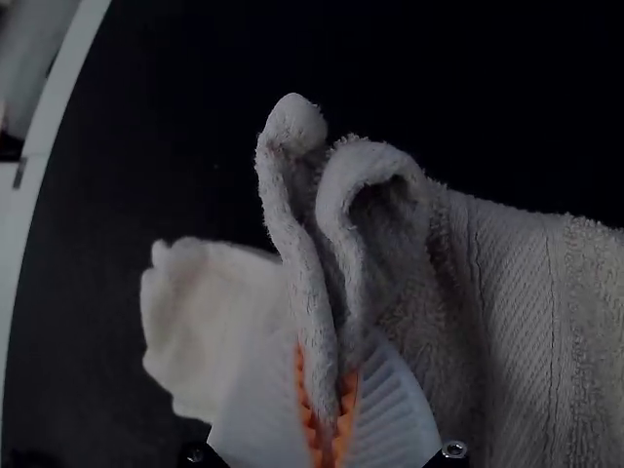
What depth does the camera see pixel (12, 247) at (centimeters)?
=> 59.0 cm
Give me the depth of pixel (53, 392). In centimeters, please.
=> 40.2 cm
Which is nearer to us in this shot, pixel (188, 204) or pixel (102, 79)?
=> pixel (188, 204)
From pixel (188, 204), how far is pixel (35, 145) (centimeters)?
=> 43.4 cm
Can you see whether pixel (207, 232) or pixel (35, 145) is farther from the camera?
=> pixel (35, 145)
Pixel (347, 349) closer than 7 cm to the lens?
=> no
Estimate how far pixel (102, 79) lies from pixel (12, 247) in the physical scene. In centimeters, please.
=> 27.9 cm
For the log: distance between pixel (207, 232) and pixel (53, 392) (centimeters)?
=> 24.1 cm
